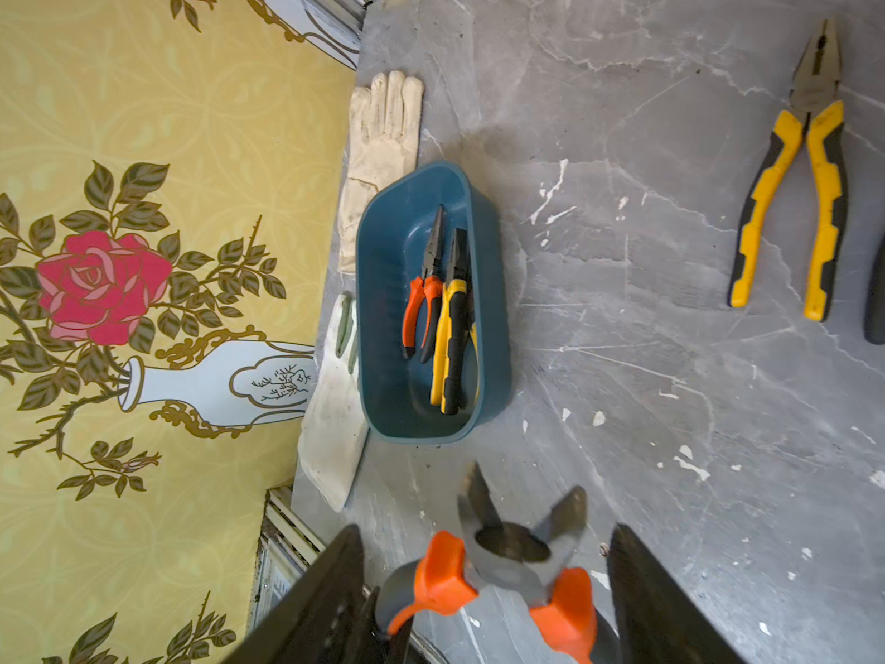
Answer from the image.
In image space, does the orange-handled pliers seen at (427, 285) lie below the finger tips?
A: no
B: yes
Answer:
A: no
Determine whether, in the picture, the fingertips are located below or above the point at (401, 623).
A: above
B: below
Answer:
A: above
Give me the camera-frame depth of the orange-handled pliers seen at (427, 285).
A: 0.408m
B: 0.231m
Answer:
A: 0.408m
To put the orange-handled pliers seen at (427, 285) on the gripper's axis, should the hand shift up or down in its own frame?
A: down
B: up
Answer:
A: down
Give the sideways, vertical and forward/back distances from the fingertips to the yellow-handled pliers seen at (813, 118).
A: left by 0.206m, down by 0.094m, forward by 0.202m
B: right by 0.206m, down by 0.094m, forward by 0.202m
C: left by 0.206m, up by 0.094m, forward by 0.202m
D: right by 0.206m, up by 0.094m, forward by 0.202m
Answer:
D: right by 0.206m, up by 0.094m, forward by 0.202m
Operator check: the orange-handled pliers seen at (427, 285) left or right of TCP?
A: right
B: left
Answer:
B: left
